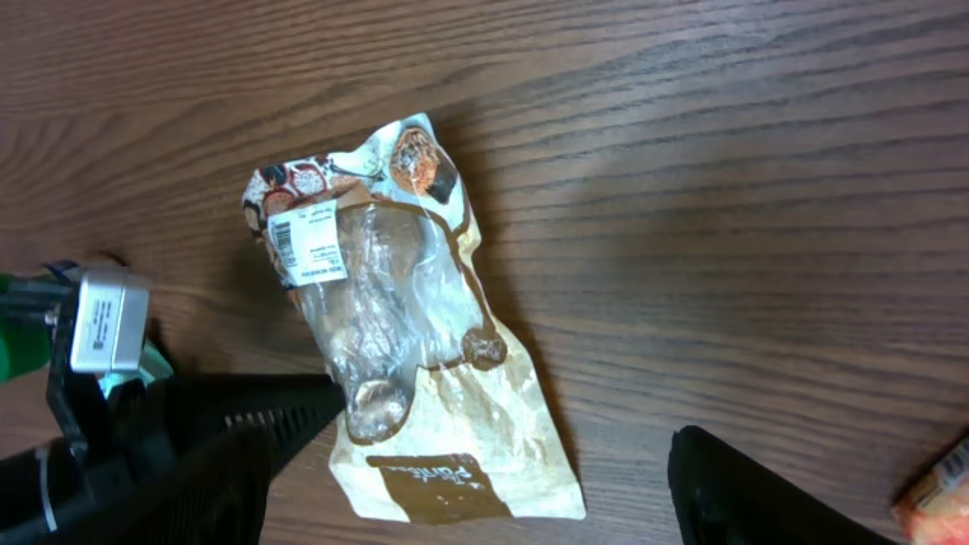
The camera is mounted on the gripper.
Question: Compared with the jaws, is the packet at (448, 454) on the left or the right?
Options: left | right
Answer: left

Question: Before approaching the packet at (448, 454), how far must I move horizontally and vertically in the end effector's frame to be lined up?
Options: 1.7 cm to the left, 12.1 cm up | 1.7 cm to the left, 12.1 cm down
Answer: 1.7 cm to the left, 12.1 cm down

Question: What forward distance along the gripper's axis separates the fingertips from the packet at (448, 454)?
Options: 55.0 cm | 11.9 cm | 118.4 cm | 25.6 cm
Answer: 11.9 cm

